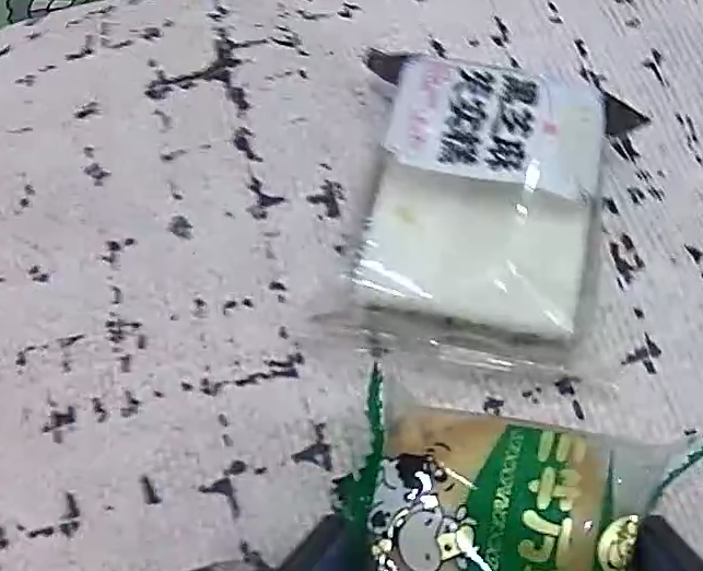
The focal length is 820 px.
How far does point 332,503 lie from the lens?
0.17 meters

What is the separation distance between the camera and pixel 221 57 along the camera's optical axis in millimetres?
221

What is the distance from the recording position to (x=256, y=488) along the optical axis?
17.3 cm

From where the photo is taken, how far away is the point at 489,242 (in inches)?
6.90

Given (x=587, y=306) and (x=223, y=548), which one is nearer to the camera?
(x=223, y=548)

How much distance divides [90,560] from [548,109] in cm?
14.4

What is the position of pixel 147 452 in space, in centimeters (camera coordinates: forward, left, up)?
(17.8, 4.7, -3.7)

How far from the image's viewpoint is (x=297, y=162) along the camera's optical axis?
20.9 cm

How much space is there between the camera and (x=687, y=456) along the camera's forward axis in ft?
0.55

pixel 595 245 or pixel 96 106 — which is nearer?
pixel 595 245

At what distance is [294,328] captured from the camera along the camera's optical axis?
0.19 metres

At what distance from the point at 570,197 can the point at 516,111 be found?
0.076 ft

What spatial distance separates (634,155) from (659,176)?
0.44 inches

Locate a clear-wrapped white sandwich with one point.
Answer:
(484, 201)

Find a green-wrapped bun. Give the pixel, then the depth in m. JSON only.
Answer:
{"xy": [494, 542], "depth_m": 0.136}

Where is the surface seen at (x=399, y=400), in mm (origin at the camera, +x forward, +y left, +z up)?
(181, -11, -26)

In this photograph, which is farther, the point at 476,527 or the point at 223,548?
the point at 223,548

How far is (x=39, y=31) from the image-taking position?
238mm

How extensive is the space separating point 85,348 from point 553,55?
153 millimetres
